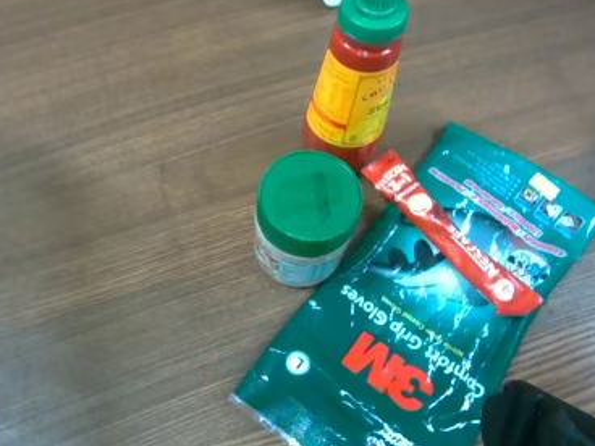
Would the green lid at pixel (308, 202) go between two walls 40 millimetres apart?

No

